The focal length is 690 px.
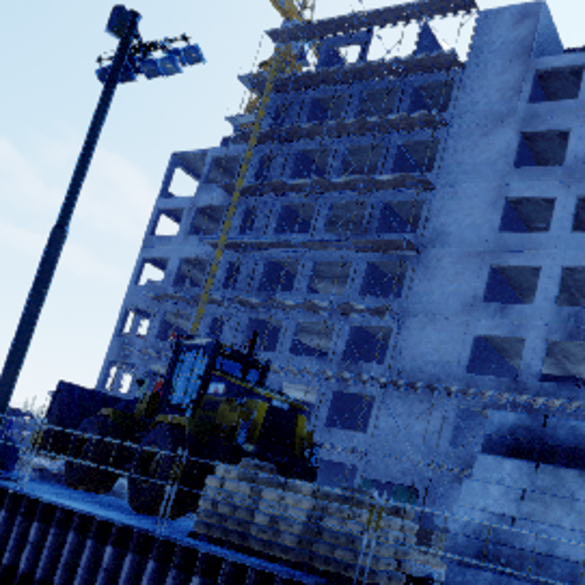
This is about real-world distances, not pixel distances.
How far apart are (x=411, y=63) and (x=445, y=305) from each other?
1618 cm

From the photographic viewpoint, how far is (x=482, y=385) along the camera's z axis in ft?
112

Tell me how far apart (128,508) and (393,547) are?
7.86 metres

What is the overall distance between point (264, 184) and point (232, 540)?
125ft

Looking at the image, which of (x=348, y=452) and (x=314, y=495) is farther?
(x=348, y=452)

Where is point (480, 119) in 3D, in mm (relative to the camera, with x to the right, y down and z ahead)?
(11128, -9873, 41139)

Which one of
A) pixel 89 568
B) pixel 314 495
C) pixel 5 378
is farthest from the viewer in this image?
pixel 5 378

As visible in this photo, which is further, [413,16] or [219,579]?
[413,16]

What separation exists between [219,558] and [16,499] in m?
5.07

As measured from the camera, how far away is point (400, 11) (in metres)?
47.0

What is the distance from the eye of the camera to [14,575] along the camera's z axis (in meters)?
12.7

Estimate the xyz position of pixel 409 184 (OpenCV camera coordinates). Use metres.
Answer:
(7.03, -6.13, 41.50)

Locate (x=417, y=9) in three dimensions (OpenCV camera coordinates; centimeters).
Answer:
(823, -1739, 4618)

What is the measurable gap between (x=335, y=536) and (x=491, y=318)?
27.2 m

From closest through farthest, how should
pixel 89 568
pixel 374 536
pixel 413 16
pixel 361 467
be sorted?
1. pixel 374 536
2. pixel 89 568
3. pixel 361 467
4. pixel 413 16

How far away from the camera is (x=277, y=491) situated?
36.2 feet

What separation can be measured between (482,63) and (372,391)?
20818 millimetres

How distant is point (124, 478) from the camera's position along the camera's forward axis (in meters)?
36.7

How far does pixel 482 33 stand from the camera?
43.7 metres

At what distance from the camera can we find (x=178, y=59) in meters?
18.3

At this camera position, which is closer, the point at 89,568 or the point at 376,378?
the point at 89,568

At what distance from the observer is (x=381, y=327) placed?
3955cm

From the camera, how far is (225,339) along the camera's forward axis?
46.5 metres
